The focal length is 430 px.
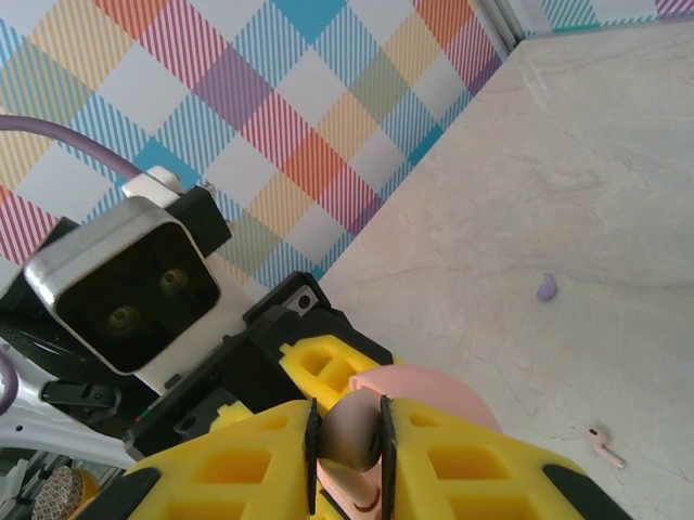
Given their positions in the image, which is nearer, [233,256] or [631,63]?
[631,63]

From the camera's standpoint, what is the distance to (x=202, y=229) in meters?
0.14

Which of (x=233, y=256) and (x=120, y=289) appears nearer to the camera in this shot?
(x=120, y=289)

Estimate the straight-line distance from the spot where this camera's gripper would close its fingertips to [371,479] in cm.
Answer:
1.8

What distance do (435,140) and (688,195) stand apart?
0.47 metres

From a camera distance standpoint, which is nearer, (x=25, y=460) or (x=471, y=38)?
(x=471, y=38)

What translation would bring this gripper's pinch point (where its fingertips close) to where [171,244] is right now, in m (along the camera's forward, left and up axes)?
(0.033, 0.052, 0.040)

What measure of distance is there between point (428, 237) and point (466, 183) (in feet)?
0.32

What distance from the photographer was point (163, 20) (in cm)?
56.5

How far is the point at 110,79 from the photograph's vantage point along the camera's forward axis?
0.56 m

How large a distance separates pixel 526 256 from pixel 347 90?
408mm

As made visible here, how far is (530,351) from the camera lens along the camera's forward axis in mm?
412

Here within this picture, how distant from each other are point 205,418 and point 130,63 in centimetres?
58.5

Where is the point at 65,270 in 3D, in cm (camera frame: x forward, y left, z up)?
(11.2, 7.3, -0.2)

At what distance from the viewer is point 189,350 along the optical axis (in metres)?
0.16

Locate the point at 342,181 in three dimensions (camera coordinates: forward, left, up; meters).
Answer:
(0.756, 0.000, 0.142)

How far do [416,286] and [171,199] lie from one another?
0.45 metres

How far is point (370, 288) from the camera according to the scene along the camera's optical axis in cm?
63.0

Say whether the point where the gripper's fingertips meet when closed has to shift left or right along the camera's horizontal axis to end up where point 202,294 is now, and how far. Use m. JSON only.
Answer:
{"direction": "left", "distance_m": 0.048}

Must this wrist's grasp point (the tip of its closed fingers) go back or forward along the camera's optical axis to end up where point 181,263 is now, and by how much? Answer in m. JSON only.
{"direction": "forward", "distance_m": 0.038}

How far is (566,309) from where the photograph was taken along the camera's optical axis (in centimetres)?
41.1

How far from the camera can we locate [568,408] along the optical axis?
36.0 cm

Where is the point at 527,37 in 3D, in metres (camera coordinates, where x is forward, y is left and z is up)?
(0.761, -0.335, 0.404)

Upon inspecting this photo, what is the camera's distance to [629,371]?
1.134 feet

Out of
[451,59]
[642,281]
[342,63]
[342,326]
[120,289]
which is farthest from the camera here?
[451,59]

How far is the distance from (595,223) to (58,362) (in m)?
0.48

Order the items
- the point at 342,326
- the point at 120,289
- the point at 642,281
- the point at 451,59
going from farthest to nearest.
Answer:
1. the point at 451,59
2. the point at 642,281
3. the point at 342,326
4. the point at 120,289
